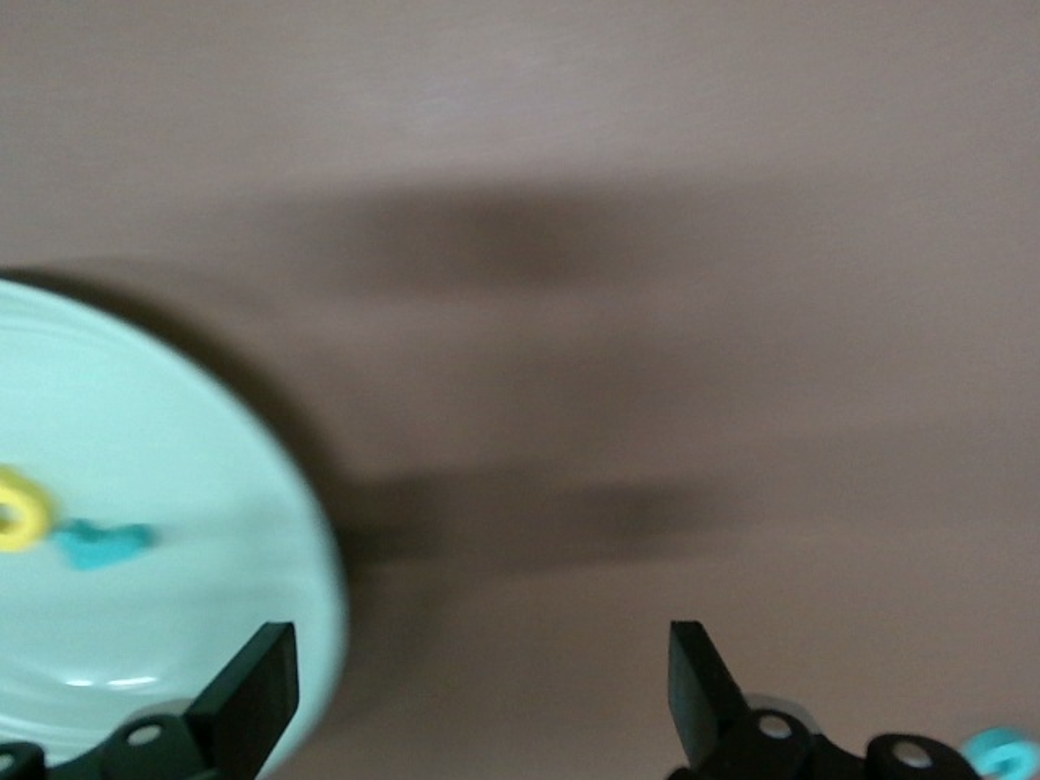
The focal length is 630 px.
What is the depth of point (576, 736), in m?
0.250
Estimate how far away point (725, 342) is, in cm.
19.9
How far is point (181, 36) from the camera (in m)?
0.165
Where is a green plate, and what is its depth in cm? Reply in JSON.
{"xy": [148, 489], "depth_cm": 20.0}
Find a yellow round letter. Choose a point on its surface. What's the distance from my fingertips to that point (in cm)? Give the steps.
Where the fingertips would meet: pixel (485, 635), depth ≈ 16.4 cm
Yellow round letter: pixel (20, 509), depth ≈ 19.7 cm
Ahead = object depth − fingertip depth = 19.7 − 16.4 = 3.3 cm
Right of the fingertips ≈ -14.9 cm
Down from the fingertips ≈ -2.7 cm
Total distance = √(ahead² + right² + down²) = √(3.3² + (-14.9)² + (-2.7)²) = 15.5 cm
